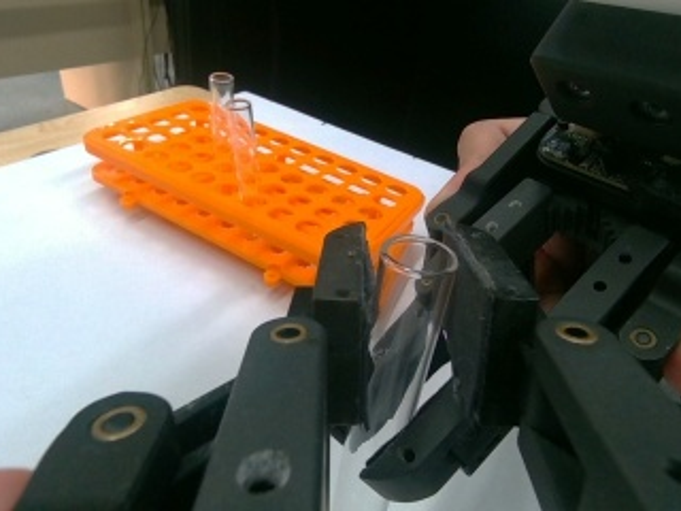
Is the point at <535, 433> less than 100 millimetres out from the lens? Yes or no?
Yes.

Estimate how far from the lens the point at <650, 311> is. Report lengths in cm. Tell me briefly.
From the viewpoint of this photo, the point at <650, 311> is 10 centimetres away.

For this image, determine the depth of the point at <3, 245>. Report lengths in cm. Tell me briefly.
The point at <3, 245> is at a depth of 32 centimetres.

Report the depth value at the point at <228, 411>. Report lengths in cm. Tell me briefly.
The point at <228, 411> sits 6 centimetres from the camera.

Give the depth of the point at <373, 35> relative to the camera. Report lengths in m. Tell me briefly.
The camera sees the point at <373, 35> at a depth of 1.11 metres.

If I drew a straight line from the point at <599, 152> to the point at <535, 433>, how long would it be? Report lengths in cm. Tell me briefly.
Between the point at <599, 152> and the point at <535, 433>, the distance is 9 centimetres.

